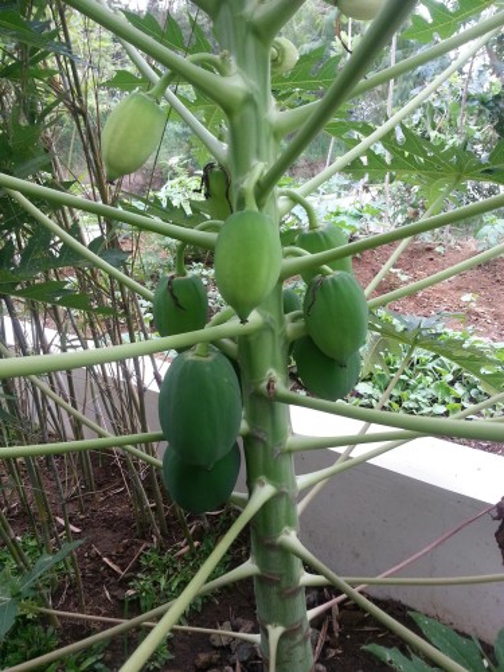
how far away is the papaya fruit stem located at x=252, y=186 from the camera in this shot
Measure in feet. Reply in plain English. -> The distance between the lens and the papaya fruit stem located at x=252, y=186 is 3.9 ft.
Looking at this photo, what's the depth of the unripe papaya located at x=200, y=406? Measure in feet. Reply in plain English. -> The camera is separated from the unripe papaya located at x=200, y=406 by 4.1 ft.
depth of the surface at x=175, y=422
Measure in feet. Reply in plain English. -> Looking through the camera, the surface at x=175, y=422 is about 4.2 ft away.
Need depth of the surface at x=199, y=317 from the camera. Measure in feet. Reply in plain English. -> The estimated depth of the surface at x=199, y=317 from the camera is 4.6 ft.
What's the distance from my viewpoint to the surface at x=257, y=39? Measure in feet. Reply in plain English. -> From the viewpoint of this photo, the surface at x=257, y=39 is 4.3 ft away.
please estimate depth for the surface at x=226, y=97
Measure in feet. Reply in plain English. -> From where the picture was taken, the surface at x=226, y=97 is about 4.2 ft away.
